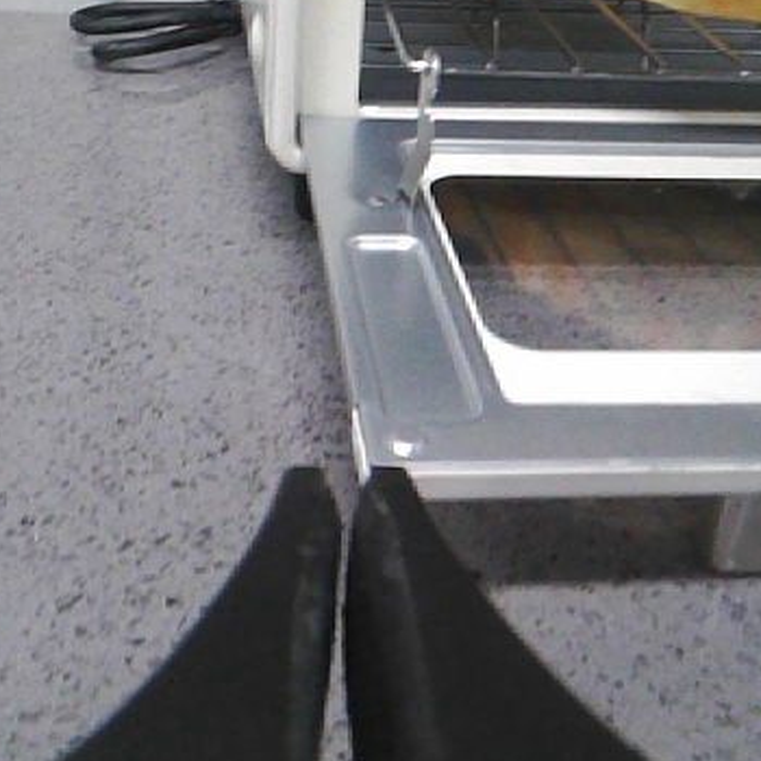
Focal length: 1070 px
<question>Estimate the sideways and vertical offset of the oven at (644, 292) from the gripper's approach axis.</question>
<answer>Right: 0.088m, down: 0.050m.</answer>
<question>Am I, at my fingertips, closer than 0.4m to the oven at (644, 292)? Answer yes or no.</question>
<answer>Yes.</answer>
